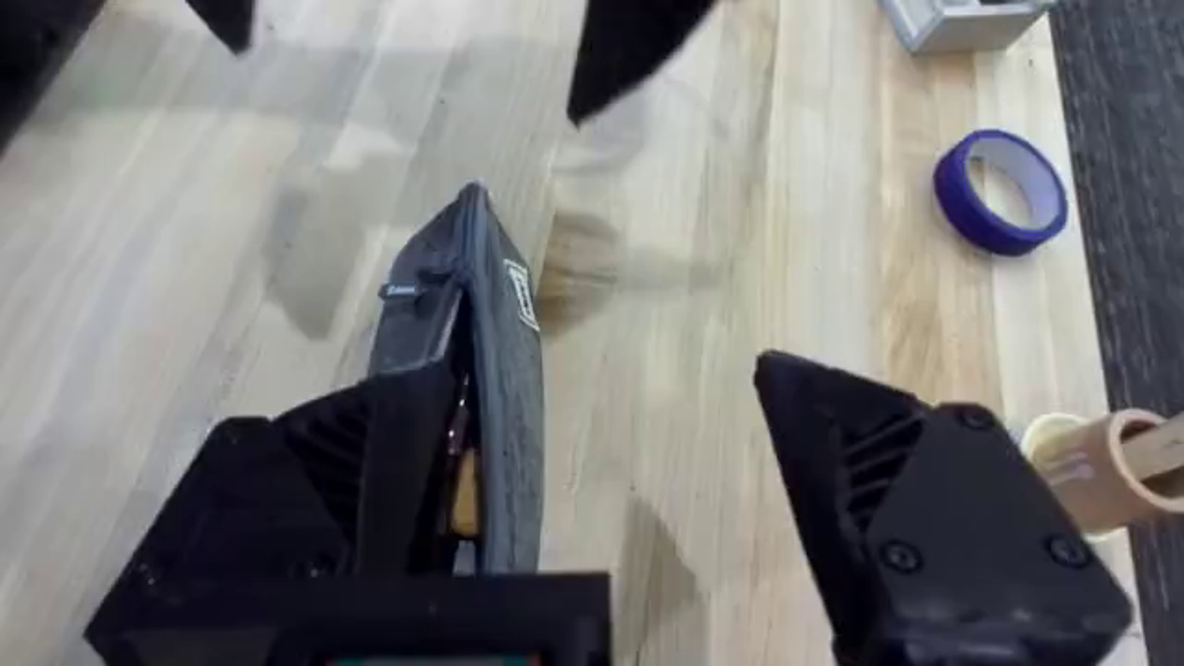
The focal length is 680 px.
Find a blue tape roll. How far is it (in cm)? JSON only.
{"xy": [996, 147], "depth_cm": 52.0}
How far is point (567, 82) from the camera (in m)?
0.464
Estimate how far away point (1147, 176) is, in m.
2.010
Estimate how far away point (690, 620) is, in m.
0.349
